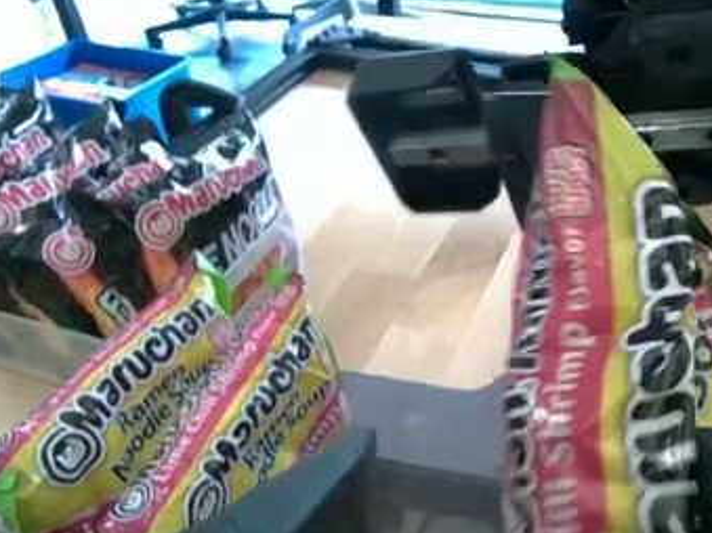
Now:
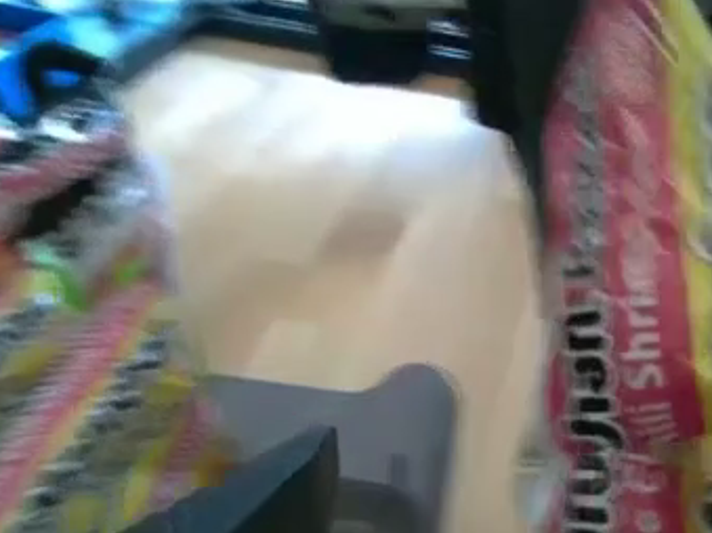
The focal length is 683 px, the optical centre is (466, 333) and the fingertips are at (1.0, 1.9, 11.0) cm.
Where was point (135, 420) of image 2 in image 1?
[284, 405]
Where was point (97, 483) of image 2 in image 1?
[254, 456]
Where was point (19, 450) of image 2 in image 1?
[195, 424]
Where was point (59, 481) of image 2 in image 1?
[226, 452]
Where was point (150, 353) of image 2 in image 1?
[294, 347]
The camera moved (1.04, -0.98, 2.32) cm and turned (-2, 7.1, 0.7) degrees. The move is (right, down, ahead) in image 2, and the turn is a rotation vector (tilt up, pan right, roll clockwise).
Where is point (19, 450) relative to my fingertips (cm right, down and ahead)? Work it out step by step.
In image 1: (195, 424)
Lens distortion: small
Corrected for the turn = (195, 424) rotated by (2, -7.1, -0.7) degrees = (94, 409)
Disparity in x = 94 - 19 = 75 px
Pixels from centre = 94 - 466 = -372 px
Depth = (focal length × move right - pixels from centre × move ahead) / disparity = (683 × 1.04 - (-372) × 2.32) / 75 = (710.32 - (-863.04)) / 75 = 1573.36 / 75 = 21.0 cm
Right of the camera = (x - centre x) × depth / focal length = (19 - 466) × 21.0 / 683 = -13.7 cm
Down from the camera = (y - centre y) × depth / focal length = (450 - 333) × 21.0 / 683 = 3.6 cm
From the fingertips = (right, down, depth) - fingertips = (-13.7, 3.6, 21.0) - (1.0, 1.9, 11.0) = (-14.7, 1.7, 10.0) cm
If I closed now, would that point be between the fingertips? no
